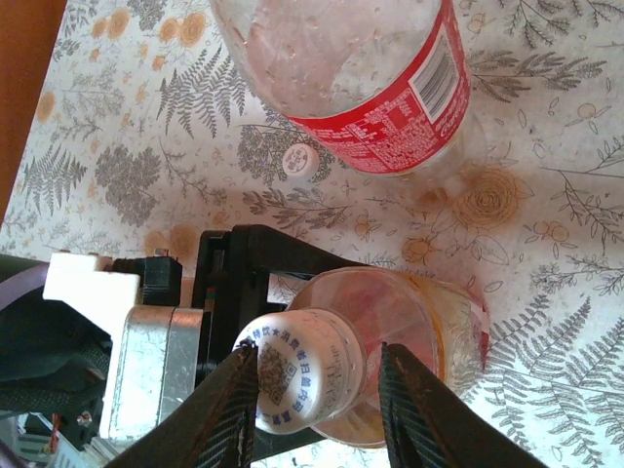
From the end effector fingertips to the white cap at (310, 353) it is 0.8 centimeters.
